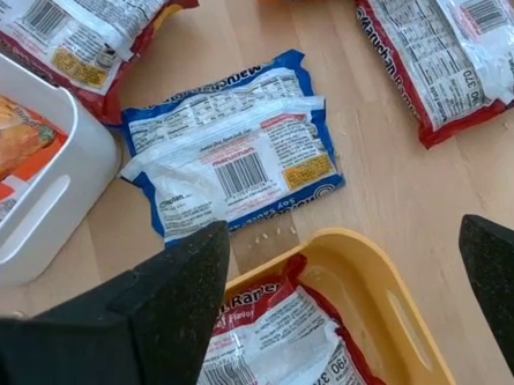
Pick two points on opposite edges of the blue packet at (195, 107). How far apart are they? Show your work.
Actual span ≈ 14.1 cm
Opposite edges: (124, 132), (306, 70)
Apparent span = √((306 - 124)² + (132 - 70)²) = 192 px
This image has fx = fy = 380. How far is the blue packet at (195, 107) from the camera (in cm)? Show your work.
Distance = focal length × actual span / apparent span = 380 × 14.1 / 192 = 27.9 cm
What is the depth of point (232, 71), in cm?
29.8
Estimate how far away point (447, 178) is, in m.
0.291
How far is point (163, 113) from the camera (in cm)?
27.1
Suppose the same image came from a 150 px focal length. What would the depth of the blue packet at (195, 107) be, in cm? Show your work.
Distance = focal length × actual span / apparent span = 150 × 14.1 / 192 = 11.0 cm
